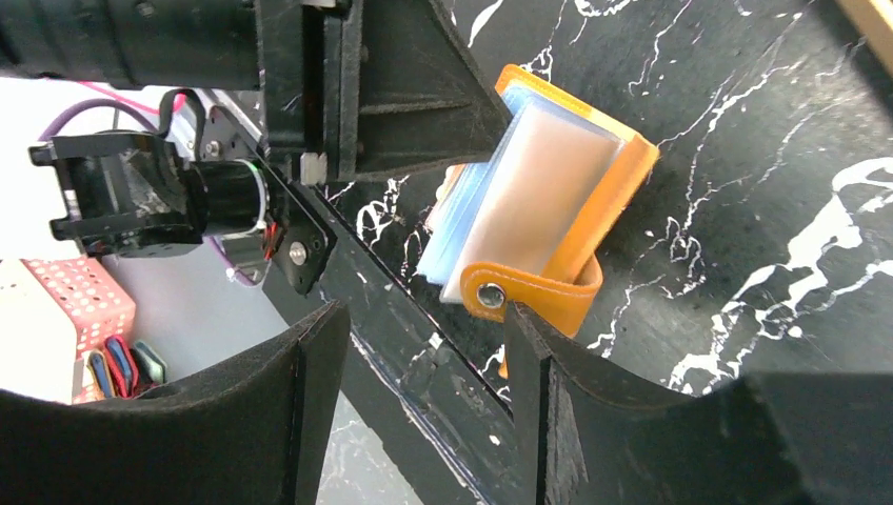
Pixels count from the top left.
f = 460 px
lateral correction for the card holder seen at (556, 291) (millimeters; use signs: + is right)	+51
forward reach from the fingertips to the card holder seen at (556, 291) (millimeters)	23
